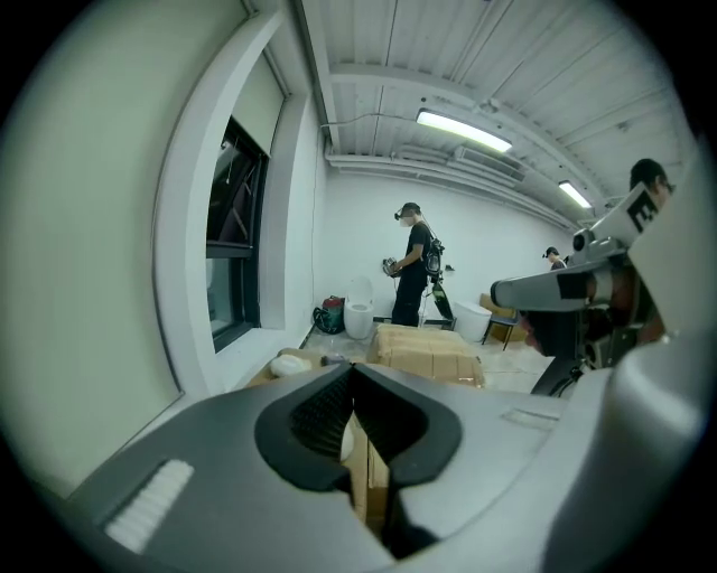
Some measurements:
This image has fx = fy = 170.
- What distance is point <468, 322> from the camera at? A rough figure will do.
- 90 inches.
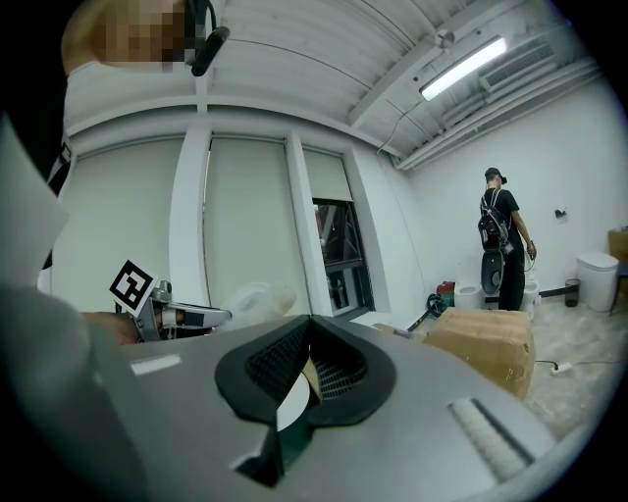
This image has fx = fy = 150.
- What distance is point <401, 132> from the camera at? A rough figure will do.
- 70 inches.
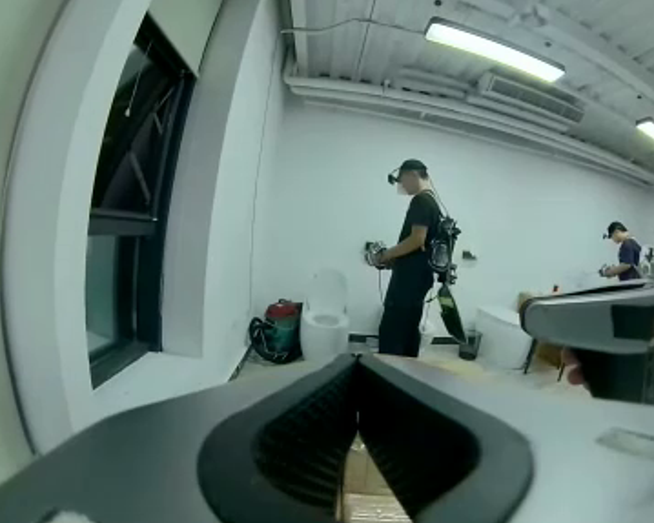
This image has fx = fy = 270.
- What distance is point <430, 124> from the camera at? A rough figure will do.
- 103 inches.
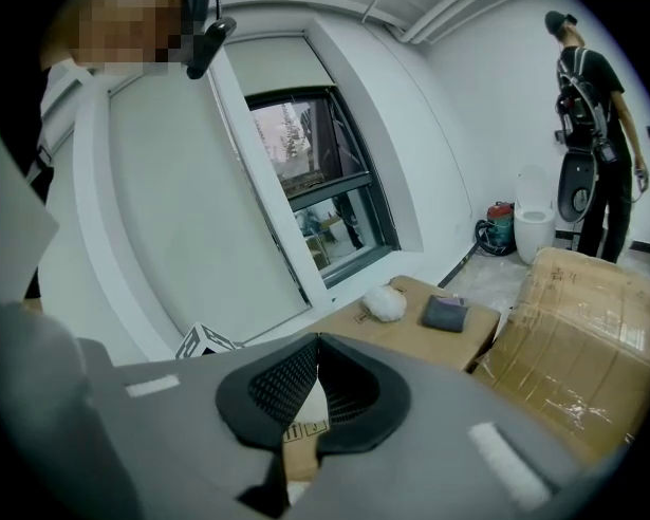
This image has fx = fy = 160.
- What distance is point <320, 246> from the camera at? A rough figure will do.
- 54 inches.
